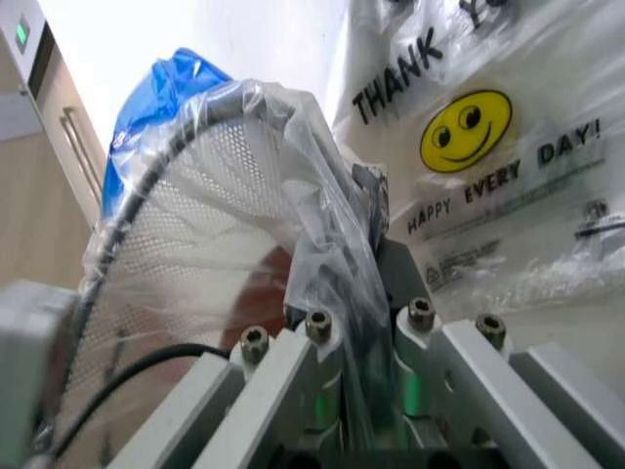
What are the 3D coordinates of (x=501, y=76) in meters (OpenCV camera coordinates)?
(0.199, -0.124, 0.326)

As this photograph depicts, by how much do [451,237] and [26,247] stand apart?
2.15 m

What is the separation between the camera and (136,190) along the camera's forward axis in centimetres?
20.4

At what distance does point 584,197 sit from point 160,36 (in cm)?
69.4

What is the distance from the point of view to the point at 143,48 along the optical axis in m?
0.65

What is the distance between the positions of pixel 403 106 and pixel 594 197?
0.21 m

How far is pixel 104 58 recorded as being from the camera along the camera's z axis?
0.73 metres

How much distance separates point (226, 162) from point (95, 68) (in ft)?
2.54

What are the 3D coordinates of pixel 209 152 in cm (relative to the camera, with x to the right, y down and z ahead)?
(-6.1, -3.9, 19.5)

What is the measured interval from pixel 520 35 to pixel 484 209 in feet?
0.47

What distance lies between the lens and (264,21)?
0.50m

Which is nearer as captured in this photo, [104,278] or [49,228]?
[104,278]

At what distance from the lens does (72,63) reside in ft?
2.60

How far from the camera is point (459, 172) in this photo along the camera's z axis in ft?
1.25

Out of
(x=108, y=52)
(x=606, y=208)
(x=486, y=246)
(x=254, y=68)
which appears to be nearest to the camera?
(x=606, y=208)

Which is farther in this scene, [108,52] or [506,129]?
[108,52]

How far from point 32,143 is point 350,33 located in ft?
7.32

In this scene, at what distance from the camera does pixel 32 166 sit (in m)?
1.82

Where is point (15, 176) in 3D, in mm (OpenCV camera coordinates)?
(-1624, -249, 1735)

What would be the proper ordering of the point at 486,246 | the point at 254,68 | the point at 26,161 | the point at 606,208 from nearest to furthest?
the point at 606,208, the point at 486,246, the point at 254,68, the point at 26,161

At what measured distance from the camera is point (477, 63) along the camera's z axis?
0.34 meters

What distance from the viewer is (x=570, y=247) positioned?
1.121 feet
